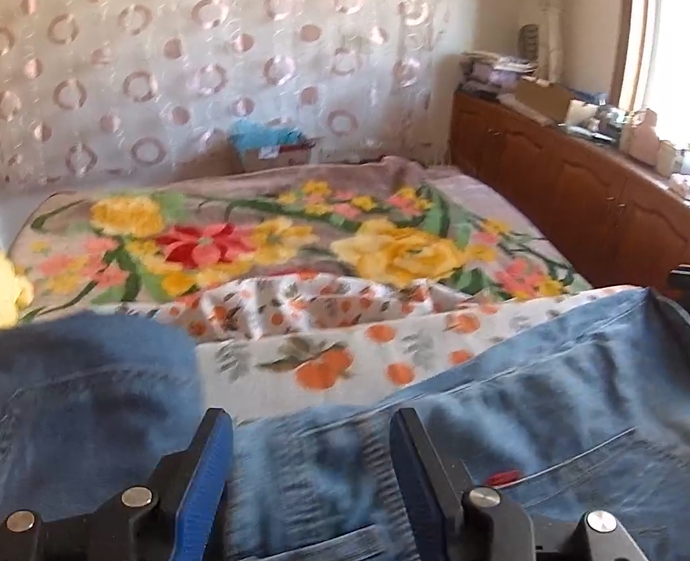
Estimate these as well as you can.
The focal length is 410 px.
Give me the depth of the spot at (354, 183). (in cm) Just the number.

114.2

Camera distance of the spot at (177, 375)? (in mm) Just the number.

180

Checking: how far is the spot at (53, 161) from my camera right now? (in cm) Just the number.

138.5

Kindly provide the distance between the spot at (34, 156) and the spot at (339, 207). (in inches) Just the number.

54.8

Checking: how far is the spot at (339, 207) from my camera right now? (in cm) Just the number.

101.6

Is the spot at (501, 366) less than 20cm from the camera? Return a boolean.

false

